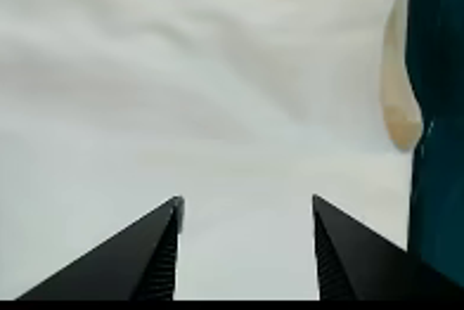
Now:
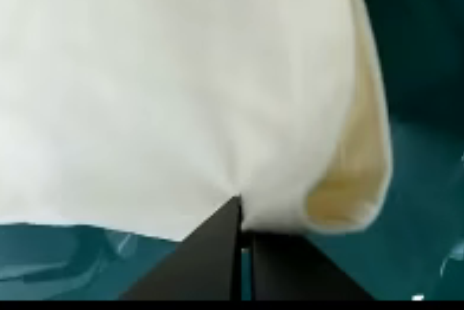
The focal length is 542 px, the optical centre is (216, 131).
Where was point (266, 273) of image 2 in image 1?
on the gripper
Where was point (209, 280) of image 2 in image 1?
on the gripper
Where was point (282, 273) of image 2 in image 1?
on the gripper
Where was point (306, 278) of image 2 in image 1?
on the gripper
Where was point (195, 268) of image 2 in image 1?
on the gripper
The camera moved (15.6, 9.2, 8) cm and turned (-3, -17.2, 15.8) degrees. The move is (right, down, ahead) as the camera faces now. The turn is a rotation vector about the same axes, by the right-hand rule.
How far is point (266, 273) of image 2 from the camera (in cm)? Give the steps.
Match in image 1: it moves with the camera, so can't triangulate
Estimated depth ≈ 11.9 cm
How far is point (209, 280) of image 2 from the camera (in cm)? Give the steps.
Match in image 1: it moves with the camera, so can't triangulate
Estimated depth ≈ 11.3 cm
